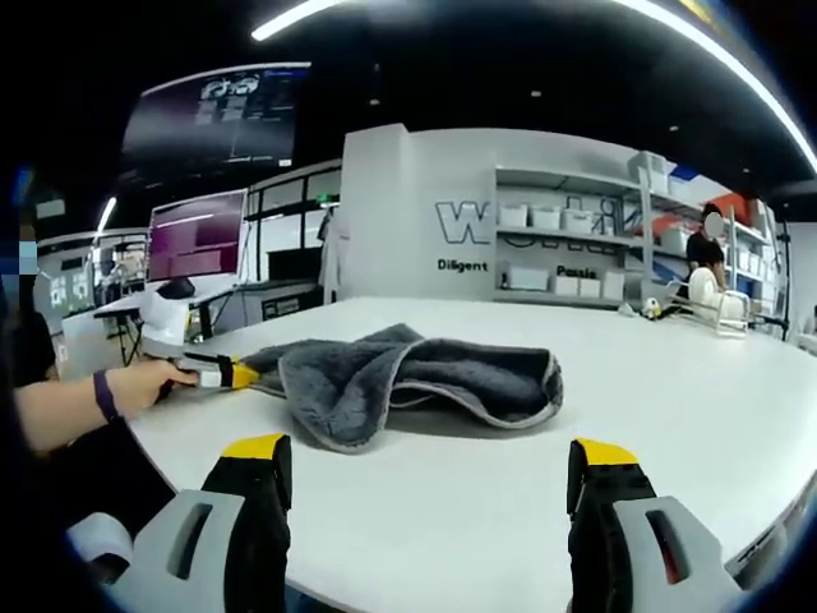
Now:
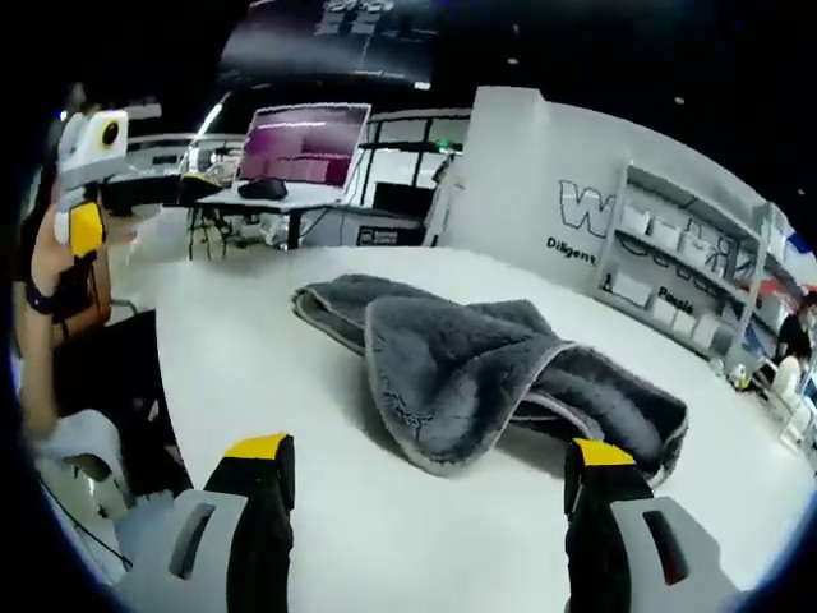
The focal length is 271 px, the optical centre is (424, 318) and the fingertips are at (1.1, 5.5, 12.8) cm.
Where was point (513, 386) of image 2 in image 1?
[385, 381]
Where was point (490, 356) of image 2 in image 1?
[367, 368]
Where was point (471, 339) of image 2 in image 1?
[351, 360]
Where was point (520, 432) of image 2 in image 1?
[417, 415]
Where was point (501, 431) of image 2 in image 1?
[386, 412]
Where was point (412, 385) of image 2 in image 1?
[319, 400]
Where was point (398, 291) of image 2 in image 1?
[301, 345]
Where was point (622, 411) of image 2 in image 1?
[485, 374]
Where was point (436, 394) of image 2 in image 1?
[336, 403]
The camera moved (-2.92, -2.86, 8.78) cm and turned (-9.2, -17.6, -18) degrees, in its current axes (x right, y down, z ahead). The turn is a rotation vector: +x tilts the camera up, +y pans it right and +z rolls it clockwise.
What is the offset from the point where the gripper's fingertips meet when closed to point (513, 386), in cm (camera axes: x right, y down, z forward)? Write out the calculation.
In image 1: (385, 381)
Lens distortion: too large to triangulate
Estimated depth ≈ 16.8 cm
Right of the camera ≈ 5.9 cm
Down from the camera ≈ 4.5 cm
From the fingertips = (right, down, depth) − fingertips = (5.9, 4.5, 16.8) − (1.1, 5.5, 12.8) = (4.8, -1.0, 4.0) cm
Would closing now pinch that exact spot? no
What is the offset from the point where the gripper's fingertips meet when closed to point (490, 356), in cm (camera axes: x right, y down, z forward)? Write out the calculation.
In image 1: (367, 368)
Lens distortion: too large to triangulate
Estimated depth ≈ 19.0 cm
Right of the camera ≈ 4.8 cm
Down from the camera ≈ 2.8 cm
From the fingertips = (right, down, depth) − fingertips = (4.8, 2.8, 19.0) − (1.1, 5.5, 12.8) = (3.7, -2.7, 6.2) cm
Would closing now pinch that exact spot? no
